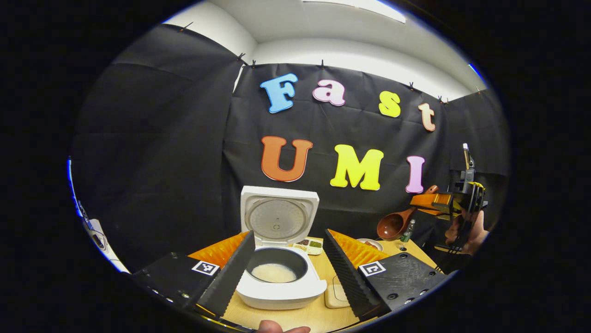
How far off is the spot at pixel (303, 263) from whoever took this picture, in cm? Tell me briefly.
Estimated at 36.5 centimetres.
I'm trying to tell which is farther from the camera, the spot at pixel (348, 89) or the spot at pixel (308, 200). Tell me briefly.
I think the spot at pixel (348, 89).
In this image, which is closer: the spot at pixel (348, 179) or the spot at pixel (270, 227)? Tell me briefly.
The spot at pixel (270, 227) is closer to the camera.
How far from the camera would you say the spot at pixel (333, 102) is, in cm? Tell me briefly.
Approximately 84.2 centimetres.
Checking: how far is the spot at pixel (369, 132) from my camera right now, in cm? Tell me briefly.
The depth is 81.0 centimetres.
